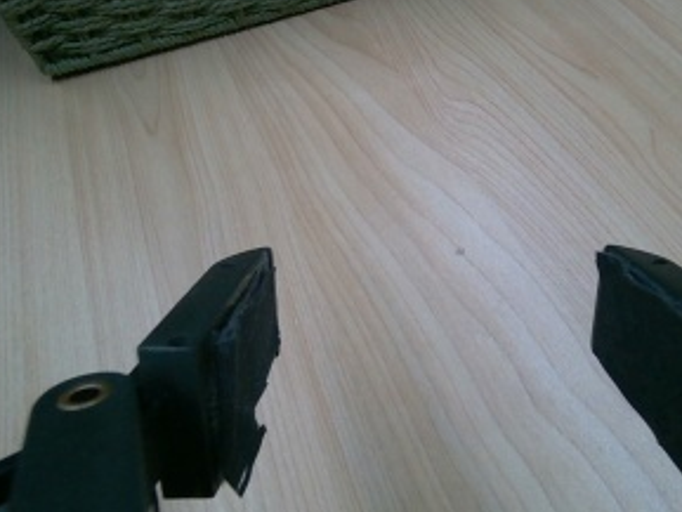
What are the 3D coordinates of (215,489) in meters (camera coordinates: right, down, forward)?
(-0.017, 0.033, 0.074)

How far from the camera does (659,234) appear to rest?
209mm

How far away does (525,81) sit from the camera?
269 mm

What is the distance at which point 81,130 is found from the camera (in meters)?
0.283

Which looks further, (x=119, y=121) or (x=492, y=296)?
(x=119, y=121)

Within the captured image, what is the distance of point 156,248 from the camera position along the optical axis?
0.236 meters

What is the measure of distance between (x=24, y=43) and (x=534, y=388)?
1.010ft

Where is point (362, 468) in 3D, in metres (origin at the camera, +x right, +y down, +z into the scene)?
(0.008, 0.072, 0.176)

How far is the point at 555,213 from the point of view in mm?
221

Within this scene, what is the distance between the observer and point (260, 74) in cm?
29.4

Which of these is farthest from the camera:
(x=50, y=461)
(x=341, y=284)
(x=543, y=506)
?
(x=341, y=284)

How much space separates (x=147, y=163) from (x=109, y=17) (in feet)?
0.304

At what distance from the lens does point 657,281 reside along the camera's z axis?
0.076 meters

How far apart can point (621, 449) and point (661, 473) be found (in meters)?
0.014

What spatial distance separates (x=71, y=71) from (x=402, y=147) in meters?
0.201

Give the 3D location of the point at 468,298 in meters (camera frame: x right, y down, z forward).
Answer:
(0.052, 0.017, 0.205)

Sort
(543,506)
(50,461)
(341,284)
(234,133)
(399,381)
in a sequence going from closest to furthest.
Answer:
(50,461)
(543,506)
(399,381)
(341,284)
(234,133)

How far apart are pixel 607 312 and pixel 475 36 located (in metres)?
0.251

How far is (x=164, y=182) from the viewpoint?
0.257 metres

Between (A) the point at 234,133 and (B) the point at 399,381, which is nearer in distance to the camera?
(B) the point at 399,381

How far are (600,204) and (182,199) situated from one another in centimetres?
19.3

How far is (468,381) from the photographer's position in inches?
7.36

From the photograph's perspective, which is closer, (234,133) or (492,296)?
(492,296)
